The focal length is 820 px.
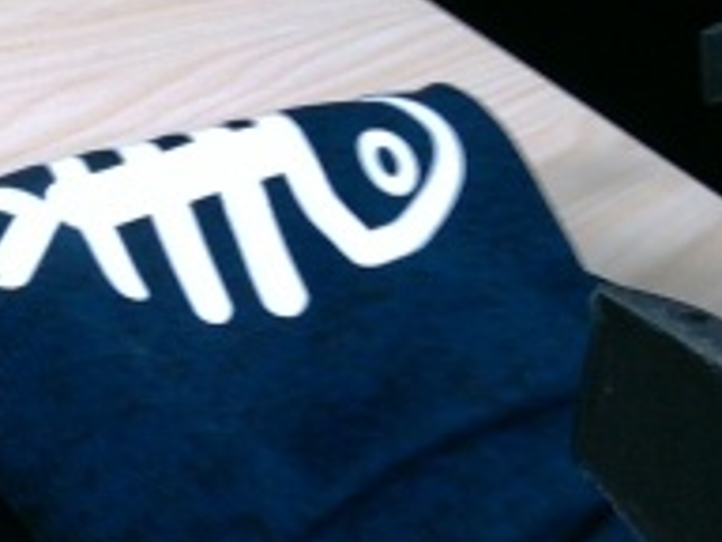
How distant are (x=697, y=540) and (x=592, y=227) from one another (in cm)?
27.2

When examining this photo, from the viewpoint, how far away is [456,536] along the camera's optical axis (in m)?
0.170

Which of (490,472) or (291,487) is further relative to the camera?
(490,472)

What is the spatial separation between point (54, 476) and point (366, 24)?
0.336 meters

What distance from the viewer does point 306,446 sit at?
0.578 feet

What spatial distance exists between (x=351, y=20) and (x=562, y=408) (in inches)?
10.62

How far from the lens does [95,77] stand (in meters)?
0.310

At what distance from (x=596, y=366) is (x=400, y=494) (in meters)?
0.082

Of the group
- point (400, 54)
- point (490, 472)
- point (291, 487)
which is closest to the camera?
point (291, 487)

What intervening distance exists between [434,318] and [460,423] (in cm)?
2.8

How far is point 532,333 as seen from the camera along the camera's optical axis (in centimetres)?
21.5

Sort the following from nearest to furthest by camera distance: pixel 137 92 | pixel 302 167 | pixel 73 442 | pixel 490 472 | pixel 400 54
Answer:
1. pixel 73 442
2. pixel 490 472
3. pixel 302 167
4. pixel 137 92
5. pixel 400 54

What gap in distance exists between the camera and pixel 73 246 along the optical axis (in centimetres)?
17.3

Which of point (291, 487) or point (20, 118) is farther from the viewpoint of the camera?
point (20, 118)

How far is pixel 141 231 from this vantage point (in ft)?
0.612

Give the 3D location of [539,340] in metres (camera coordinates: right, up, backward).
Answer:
(0.043, -0.017, -0.214)

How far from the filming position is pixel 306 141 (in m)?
0.218

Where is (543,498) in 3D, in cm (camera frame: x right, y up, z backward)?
(3.8, -4.9, -18.4)

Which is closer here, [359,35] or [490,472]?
[490,472]

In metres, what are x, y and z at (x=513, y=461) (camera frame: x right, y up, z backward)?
(0.033, -0.042, -0.189)

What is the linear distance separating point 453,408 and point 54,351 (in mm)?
91

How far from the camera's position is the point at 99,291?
0.167 metres

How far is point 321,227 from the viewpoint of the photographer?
0.687 ft
